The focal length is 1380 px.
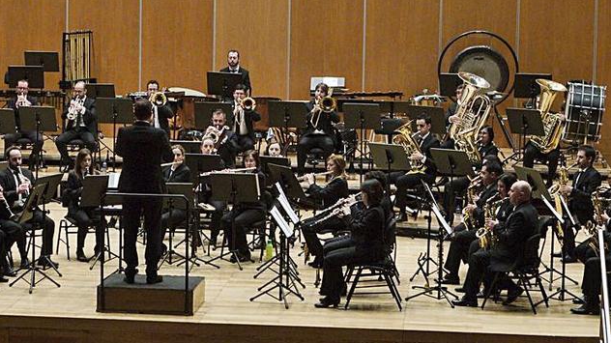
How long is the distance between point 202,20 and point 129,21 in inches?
47.1

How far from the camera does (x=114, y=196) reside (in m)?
11.6

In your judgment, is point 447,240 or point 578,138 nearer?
point 447,240

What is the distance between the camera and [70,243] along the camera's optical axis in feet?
49.9

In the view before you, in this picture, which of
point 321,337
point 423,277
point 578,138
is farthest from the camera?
point 578,138

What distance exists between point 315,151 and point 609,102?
20.9 ft

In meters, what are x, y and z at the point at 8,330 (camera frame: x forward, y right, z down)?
(11.64, -2.51, 1.35)

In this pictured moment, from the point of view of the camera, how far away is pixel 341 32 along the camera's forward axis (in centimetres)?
2227

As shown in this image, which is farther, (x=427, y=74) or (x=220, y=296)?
(x=427, y=74)

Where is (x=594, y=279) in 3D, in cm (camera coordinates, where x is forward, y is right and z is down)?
(1207, 248, 93)

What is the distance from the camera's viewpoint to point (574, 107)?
19.3 m

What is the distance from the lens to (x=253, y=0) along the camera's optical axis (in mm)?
22241

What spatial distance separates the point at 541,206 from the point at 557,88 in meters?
5.15

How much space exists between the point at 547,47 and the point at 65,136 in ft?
26.7

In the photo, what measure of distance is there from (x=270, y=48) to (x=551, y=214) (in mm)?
9344

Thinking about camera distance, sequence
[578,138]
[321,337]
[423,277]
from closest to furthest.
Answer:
[321,337] → [423,277] → [578,138]

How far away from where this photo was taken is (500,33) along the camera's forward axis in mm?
22111

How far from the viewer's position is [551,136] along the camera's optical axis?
17.7 m

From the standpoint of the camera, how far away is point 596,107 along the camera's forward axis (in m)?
19.1

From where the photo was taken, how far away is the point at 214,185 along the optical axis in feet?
43.2

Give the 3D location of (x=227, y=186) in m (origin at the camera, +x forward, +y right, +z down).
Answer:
(13.21, -0.74, 0.15)

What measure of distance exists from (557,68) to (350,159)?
4.98 meters
